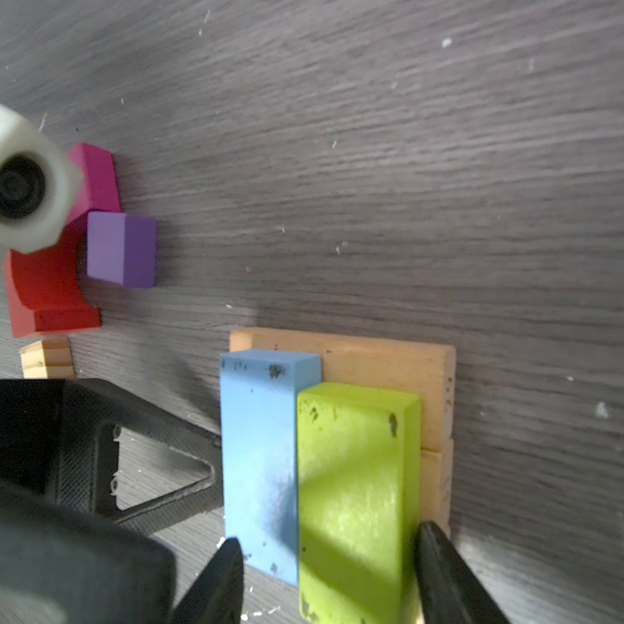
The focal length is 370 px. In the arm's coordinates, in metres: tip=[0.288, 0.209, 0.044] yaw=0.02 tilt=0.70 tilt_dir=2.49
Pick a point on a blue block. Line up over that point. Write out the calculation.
Blue block: at (261, 452)
Spot straight below the gripper: (329, 535)
Offset right in the picture ≈ -0.023 m
Offset up in the picture ≈ 0.016 m
Picture right, in the arm's axes = (cos(yaw), sin(yaw)) = (cos(0.02), sin(0.02)) = (1.000, 0.020)
Picture up, in the arm's axes = (-sin(yaw), cos(yaw)) = (-0.020, 1.000)
Move = offset right · picture right + offset up · picture up = -0.023 · (1.000, 0.020) + 0.016 · (-0.020, 1.000) = (-0.023, 0.016) m
New position = tip + move = (0.288, 0.209) + (-0.023, 0.016) = (0.265, 0.225) m
Length of the move = √((-0.023)² + 0.016²) = 0.028 m
Lined up already (within 0.02 m)? 0.028 ≥ 0.02, so no
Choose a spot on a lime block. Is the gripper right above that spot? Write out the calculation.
Lime block: at (351, 496)
Spot straight below the gripper: (329, 535)
Offset right in the picture ≈ 0.006 m
Offset up in the picture ≈ 0.011 m
Picture right, in the arm's axes = (cos(yaw), sin(yaw)) = (cos(0.02), sin(0.02)) = (1.000, 0.020)
Picture up, in the arm's axes = (-sin(yaw), cos(yaw)) = (-0.020, 1.000)
Move = offset right · picture right + offset up · picture up = 0.006 · (1.000, 0.020) + 0.011 · (-0.020, 1.000) = (0.006, 0.011) m
New position = tip + move = (0.288, 0.209) + (0.006, 0.011) = (0.294, 0.220) m
Length of the move = √(0.006² + 0.011²) = 0.013 m
Lined up (within 0.02 m)? 0.013 < 0.02, so yes
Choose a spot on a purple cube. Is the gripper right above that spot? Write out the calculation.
Purple cube: at (123, 248)
Spot straight below the gripper: (329, 535)
Offset right in the picture ≈ -0.109 m
Offset up in the picture ≈ 0.079 m
Picture right, in the arm's axes = (cos(yaw), sin(yaw)) = (cos(0.02), sin(0.02)) = (1.000, 0.020)
Picture up, in the arm's axes = (-sin(yaw), cos(yaw)) = (-0.020, 1.000)
Move = offset right · picture right + offset up · picture up = -0.109 · (1.000, 0.020) + 0.079 · (-0.020, 1.000) = (-0.111, 0.077) m
New position = tip + move = (0.288, 0.209) + (-0.111, 0.077) = (0.177, 0.286) m
Length of the move = √((-0.111)² + 0.077²) = 0.135 m
Lined up (within 0.02 m)? 0.135 ≥ 0.02, so no
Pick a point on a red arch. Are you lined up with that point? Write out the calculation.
Red arch: at (47, 295)
Spot straight below the gripper: (329, 535)
Offset right in the picture ≈ -0.176 m
Offset up in the picture ≈ 0.062 m
Picture right, in the arm's axes = (cos(yaw), sin(yaw)) = (cos(0.02), sin(0.02)) = (1.000, 0.020)
Picture up, in the arm's axes = (-sin(yaw), cos(yaw)) = (-0.020, 1.000)
Move = offset right · picture right + offset up · picture up = -0.176 · (1.000, 0.020) + 0.062 · (-0.020, 1.000) = (-0.177, 0.058) m
New position = tip + move = (0.288, 0.209) + (-0.177, 0.058) = (0.111, 0.267) m
Length of the move = √((-0.177)² + 0.058²) = 0.186 m
Lined up (within 0.02 m)? 0.186 ≥ 0.02, so no
